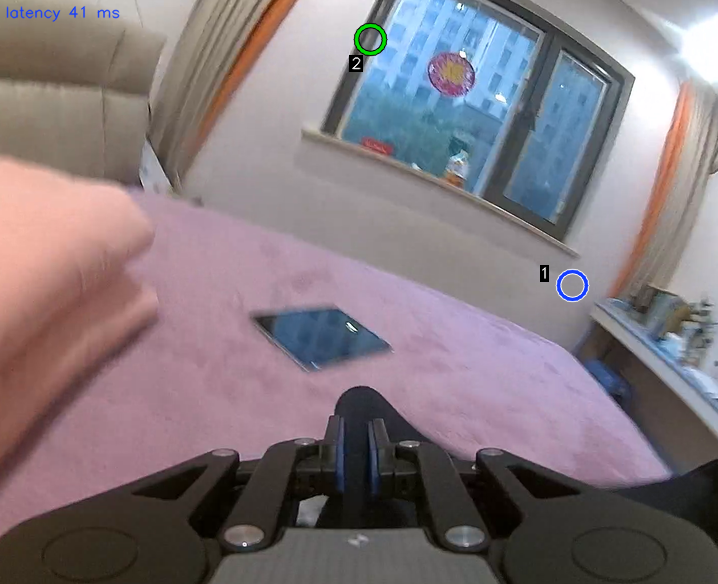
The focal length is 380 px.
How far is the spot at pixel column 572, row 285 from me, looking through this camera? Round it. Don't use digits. seven feet
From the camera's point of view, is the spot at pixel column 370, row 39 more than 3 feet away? yes
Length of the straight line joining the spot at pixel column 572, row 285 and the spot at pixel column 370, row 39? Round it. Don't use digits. six feet
